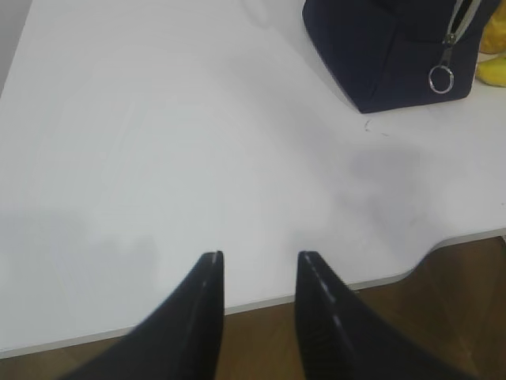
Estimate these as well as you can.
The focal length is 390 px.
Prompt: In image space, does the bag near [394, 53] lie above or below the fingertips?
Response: above

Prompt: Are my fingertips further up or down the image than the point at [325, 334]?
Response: up

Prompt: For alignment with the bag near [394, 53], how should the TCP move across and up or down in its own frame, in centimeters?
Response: 14.7 centimeters right; 4.6 centimeters up

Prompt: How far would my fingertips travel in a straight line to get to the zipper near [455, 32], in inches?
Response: 16.4 inches

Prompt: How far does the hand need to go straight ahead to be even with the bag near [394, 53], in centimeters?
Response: 33.8 centimeters

